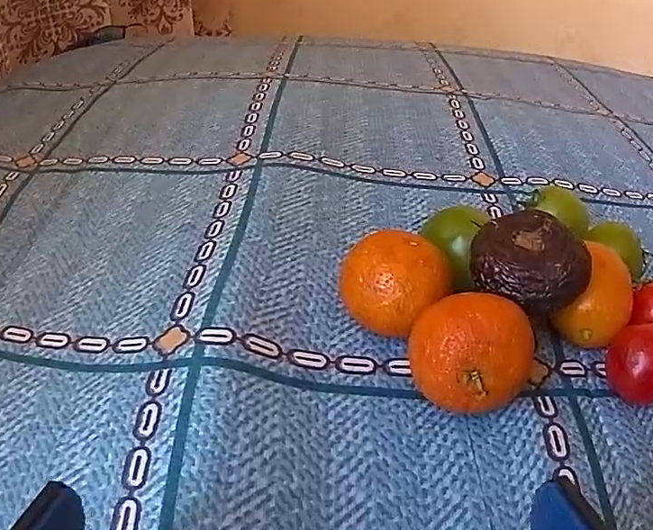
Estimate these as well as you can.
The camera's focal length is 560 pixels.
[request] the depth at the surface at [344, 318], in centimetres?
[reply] 19.8
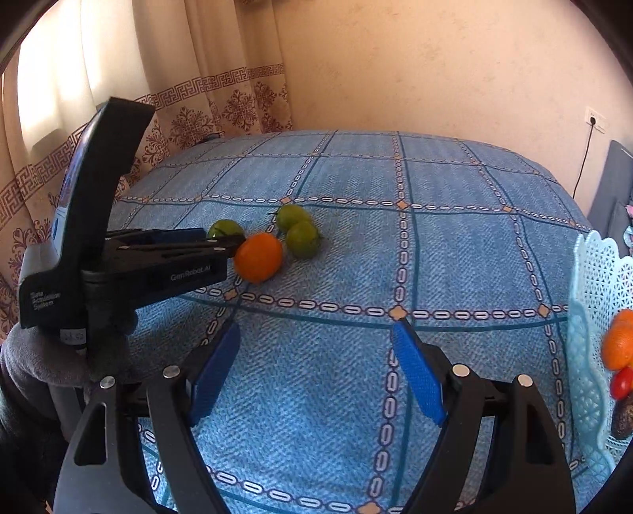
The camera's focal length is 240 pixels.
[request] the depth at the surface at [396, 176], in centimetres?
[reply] 27.6
